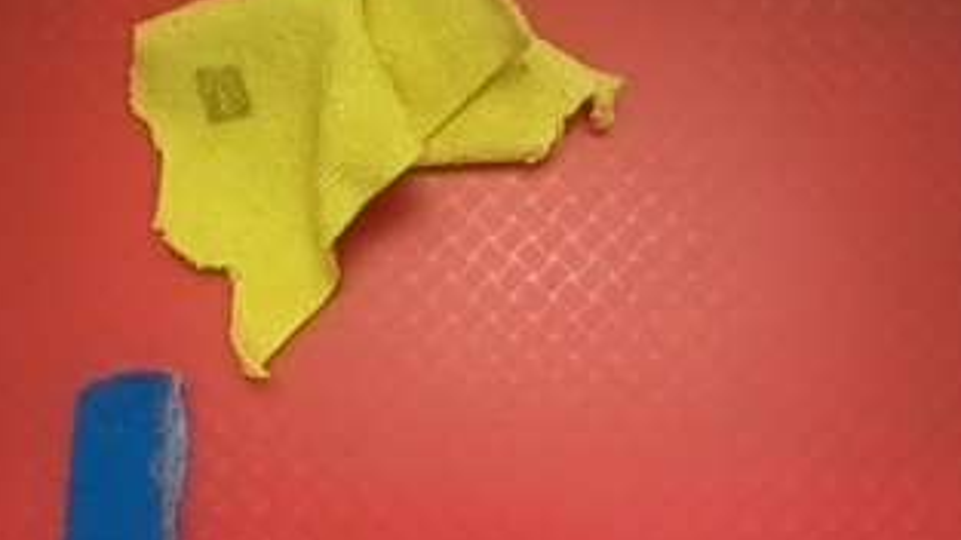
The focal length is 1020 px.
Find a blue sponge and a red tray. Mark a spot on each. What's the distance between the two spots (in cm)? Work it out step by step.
Blue sponge: pixel (127, 501), depth ≈ 29.4 cm
Red tray: pixel (812, 443), depth ≈ 31.1 cm
Difference across the image ≈ 20.5 cm
Depth difference = 31.1 − 29.4 = 1.7 cm
Distance = √(difference across the image² + depth difference²) = √(20.5² + 1.7²) = 20.6 cm
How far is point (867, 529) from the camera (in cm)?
30.9
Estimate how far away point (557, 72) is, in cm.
31.3
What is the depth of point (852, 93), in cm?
32.1
